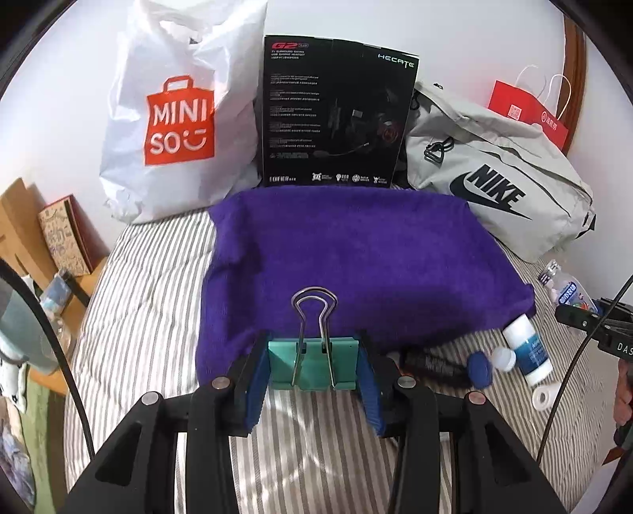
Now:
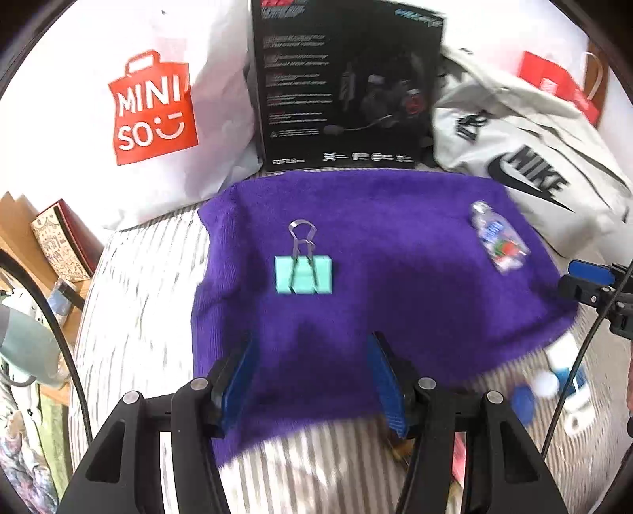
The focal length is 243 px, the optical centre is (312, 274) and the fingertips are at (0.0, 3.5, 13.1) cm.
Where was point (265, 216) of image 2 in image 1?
[264, 216]
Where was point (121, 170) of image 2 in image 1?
[147, 170]
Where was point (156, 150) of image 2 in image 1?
[181, 157]
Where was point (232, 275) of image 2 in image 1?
[235, 258]
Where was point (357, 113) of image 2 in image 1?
[341, 141]
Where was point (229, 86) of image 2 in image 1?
[242, 113]
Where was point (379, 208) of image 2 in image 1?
[357, 217]
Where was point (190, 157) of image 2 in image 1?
[207, 166]
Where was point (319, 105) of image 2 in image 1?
[310, 133]
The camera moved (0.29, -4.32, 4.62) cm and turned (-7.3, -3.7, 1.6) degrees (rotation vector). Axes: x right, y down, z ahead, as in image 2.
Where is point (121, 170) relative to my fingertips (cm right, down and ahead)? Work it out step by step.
Same point in image 1: (147, 170)
Lens distortion: too large to triangulate
Depth ≈ 16.5 cm
Right of the camera ≈ -18.6 cm
Down from the camera ≈ -10.2 cm
Offset = (right, down, depth) − fingertips = (-18.6, -10.2, 16.5) − (0.0, 3.5, 13.1) = (-18.6, -13.7, 3.4) cm
If I closed now, would that point be between the fingertips? no
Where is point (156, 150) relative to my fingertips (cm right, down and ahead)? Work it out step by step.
Same point in image 1: (181, 157)
Lens distortion: too large to triangulate
Depth ≈ 16.4 cm
Right of the camera ≈ -14.0 cm
Down from the camera ≈ -11.2 cm
Offset = (right, down, depth) − fingertips = (-14.0, -11.2, 16.4) − (0.0, 3.5, 13.1) = (-14.0, -14.7, 3.3) cm
If I closed now, would that point be between the fingertips? no
